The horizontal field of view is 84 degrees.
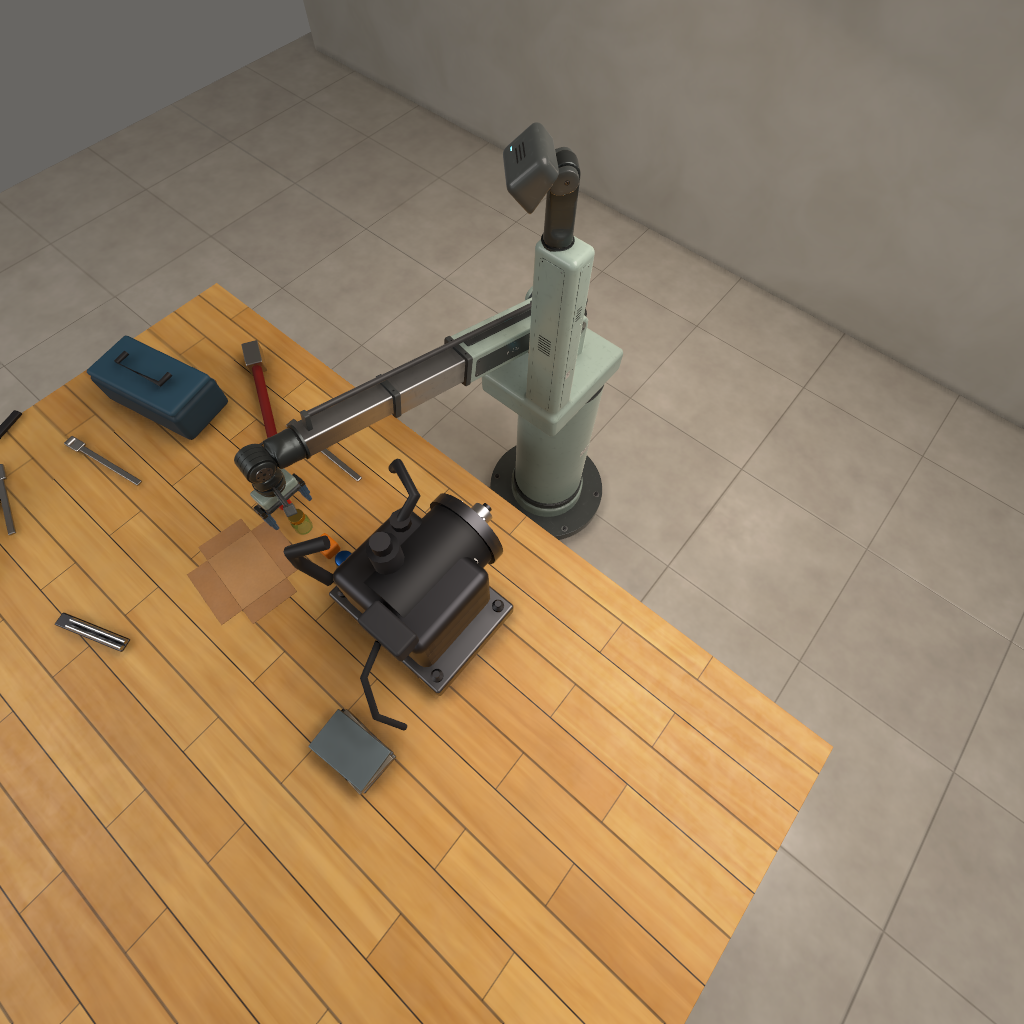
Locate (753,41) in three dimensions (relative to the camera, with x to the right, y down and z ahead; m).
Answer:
(0.973, -1.895, 2.298)

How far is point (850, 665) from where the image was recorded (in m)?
2.17

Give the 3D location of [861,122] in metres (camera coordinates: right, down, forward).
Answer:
(1.380, -1.538, 2.252)

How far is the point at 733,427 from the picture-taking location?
2644 mm

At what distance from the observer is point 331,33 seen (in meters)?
3.78

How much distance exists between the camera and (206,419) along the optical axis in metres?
1.68

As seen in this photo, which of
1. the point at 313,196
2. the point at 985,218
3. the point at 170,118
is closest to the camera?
the point at 985,218

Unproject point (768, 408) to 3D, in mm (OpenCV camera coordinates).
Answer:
(1212, -489, 2695)

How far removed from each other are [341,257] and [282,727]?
2.61m

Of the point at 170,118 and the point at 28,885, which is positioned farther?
the point at 170,118

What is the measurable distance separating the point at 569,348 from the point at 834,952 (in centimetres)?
201.3

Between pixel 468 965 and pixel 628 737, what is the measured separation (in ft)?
1.83

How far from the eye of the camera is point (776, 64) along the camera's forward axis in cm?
230.1

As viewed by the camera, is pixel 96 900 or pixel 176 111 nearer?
pixel 96 900

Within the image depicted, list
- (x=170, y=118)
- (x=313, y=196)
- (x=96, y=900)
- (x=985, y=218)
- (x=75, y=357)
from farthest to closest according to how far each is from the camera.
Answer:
(x=170, y=118), (x=313, y=196), (x=75, y=357), (x=985, y=218), (x=96, y=900)

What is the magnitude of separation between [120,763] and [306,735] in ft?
1.36

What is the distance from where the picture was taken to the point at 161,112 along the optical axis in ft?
11.95

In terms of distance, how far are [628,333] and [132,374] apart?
215.6 centimetres

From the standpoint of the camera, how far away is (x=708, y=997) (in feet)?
5.67

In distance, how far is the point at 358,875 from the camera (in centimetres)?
120.8

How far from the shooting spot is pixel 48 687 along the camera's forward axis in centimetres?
136.5

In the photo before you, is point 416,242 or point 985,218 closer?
point 985,218

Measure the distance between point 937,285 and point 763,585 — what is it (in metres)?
1.54
